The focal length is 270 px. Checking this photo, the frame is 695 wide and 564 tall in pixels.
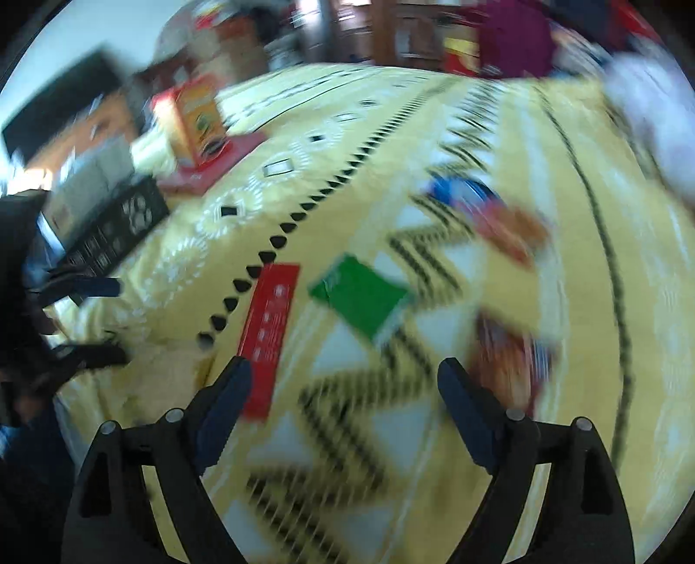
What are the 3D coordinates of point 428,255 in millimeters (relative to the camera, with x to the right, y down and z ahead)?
(63, -26, 198)

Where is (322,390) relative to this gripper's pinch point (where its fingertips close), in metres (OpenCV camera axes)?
(-0.015, 0.022, 0.016)

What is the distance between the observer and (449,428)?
124 millimetres

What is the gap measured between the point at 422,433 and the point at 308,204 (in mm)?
223

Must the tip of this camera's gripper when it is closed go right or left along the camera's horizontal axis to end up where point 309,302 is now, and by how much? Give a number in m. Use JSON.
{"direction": "left", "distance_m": 0.027}

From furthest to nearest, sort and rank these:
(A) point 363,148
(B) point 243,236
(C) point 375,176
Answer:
(A) point 363,148
(C) point 375,176
(B) point 243,236

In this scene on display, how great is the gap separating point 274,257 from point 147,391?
0.152 m

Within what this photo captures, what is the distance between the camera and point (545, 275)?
6.73 inches

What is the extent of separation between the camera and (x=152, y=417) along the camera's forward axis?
0.135 meters

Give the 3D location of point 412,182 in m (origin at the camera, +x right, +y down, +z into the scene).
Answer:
(0.070, -0.114, 0.264)

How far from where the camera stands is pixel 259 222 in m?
0.246

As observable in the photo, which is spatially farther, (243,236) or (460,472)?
(243,236)

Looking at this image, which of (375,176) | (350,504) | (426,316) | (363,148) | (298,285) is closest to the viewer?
(350,504)

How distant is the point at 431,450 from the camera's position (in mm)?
118

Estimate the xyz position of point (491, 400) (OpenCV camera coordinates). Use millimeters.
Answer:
(50, 38, 76)

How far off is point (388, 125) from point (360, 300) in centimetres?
33.1

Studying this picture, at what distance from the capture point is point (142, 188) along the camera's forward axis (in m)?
0.247

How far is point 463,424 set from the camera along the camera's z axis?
0.260ft

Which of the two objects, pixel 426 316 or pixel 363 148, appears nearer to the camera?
pixel 426 316

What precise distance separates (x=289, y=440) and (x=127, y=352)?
166 millimetres

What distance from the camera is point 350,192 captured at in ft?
0.862

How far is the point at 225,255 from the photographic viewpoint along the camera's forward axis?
0.737 feet

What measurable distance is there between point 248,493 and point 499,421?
132 millimetres

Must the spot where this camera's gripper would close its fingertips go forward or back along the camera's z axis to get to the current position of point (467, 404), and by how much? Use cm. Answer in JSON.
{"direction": "back", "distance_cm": 5.0}

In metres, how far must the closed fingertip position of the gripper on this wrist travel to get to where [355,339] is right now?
0.034

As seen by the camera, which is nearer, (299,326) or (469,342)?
(469,342)

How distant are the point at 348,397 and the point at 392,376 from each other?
0.028m
